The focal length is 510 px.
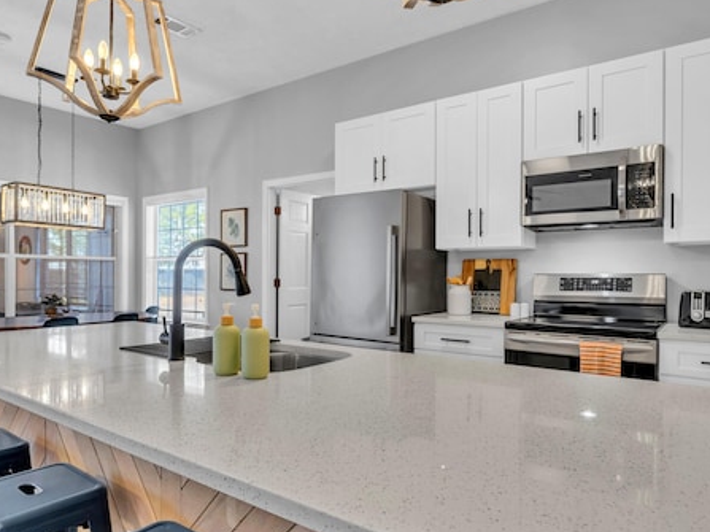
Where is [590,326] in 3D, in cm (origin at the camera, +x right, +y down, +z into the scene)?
(128, 33, 278)

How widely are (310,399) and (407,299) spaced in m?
2.26

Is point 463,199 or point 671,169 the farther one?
point 463,199

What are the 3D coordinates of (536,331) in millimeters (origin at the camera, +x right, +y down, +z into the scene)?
(1023, 370, 2881)

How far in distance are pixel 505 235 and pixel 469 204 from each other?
1.10 ft

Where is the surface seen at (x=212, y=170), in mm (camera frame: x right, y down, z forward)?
(-1583, -1050, 5771)

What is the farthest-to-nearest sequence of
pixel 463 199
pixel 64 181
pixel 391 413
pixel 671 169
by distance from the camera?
pixel 64 181
pixel 463 199
pixel 671 169
pixel 391 413

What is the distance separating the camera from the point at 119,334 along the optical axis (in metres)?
2.48

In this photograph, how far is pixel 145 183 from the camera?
6517mm

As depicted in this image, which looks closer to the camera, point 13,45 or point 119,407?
point 119,407

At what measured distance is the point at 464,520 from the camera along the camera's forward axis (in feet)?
2.10

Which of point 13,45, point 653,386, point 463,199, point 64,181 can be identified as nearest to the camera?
point 653,386

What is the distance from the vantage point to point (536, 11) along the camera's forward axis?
11.8 feet

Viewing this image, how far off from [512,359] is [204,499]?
2154mm

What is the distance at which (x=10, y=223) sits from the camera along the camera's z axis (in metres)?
4.39

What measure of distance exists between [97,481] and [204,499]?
0.35m

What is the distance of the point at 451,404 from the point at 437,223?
2.51 metres

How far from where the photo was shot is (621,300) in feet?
10.4

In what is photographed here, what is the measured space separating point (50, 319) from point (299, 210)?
2.50 m

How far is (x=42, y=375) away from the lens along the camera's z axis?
1.53m

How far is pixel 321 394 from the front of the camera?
4.28ft

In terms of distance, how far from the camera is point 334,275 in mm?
3803

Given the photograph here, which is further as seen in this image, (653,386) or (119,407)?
(653,386)
